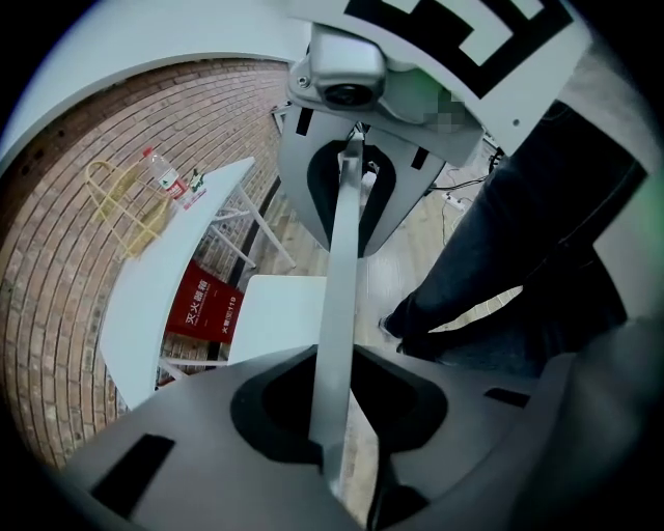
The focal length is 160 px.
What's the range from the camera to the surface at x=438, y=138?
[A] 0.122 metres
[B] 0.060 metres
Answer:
[B]
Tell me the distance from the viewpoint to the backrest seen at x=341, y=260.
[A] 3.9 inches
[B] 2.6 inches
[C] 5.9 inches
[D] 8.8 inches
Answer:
[A]
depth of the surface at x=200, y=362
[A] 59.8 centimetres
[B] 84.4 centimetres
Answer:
[A]
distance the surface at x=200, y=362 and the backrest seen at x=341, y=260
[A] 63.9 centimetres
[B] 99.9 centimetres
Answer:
[B]
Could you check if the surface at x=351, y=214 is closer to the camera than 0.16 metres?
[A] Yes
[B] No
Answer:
[A]
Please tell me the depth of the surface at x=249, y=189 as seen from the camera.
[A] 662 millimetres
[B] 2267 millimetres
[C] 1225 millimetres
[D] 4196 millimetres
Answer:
[C]
